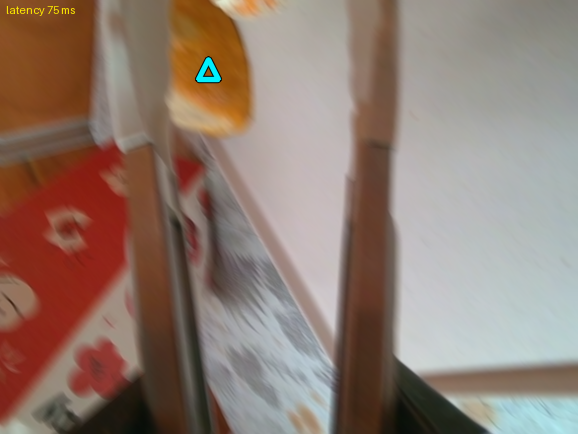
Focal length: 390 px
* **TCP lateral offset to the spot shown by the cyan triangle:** 3.8 centimeters left
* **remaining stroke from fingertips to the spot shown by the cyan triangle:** 19.9 centimeters
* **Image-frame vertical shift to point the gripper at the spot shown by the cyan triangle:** up
